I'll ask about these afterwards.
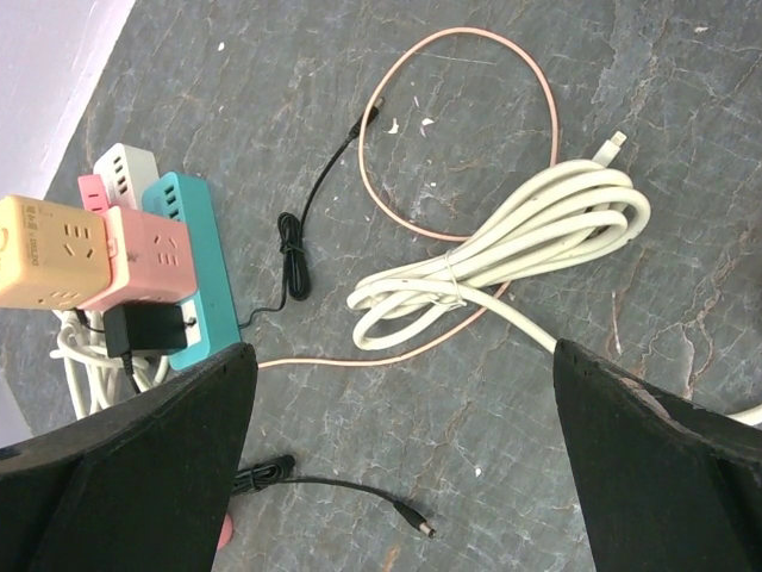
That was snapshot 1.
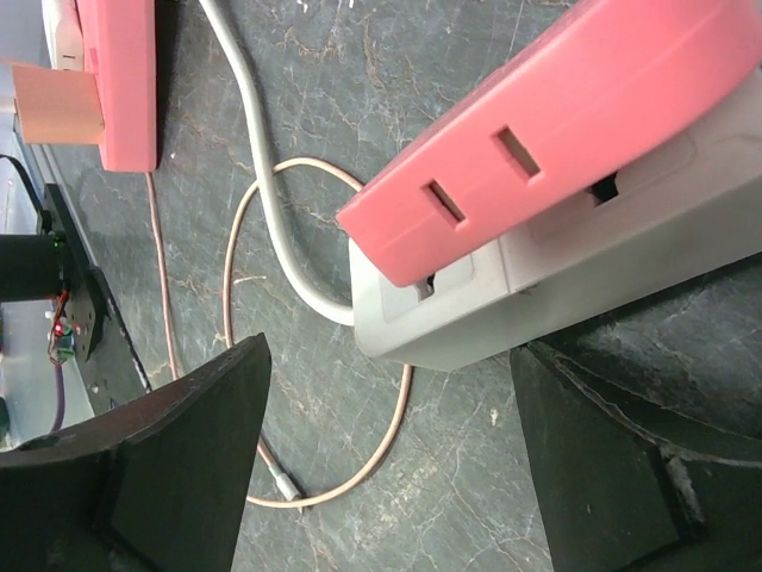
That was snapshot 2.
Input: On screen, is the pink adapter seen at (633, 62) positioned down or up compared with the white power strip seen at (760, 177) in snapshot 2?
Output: Up.
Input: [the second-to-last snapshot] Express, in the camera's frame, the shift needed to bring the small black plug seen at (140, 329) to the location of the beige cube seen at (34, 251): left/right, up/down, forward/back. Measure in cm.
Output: 3.0 centimetres left, 5.1 centimetres up and 6.6 centimetres back.
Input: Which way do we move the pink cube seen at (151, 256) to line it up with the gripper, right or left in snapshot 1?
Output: Right.
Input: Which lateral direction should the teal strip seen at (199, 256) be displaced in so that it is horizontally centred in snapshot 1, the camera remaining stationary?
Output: Right.
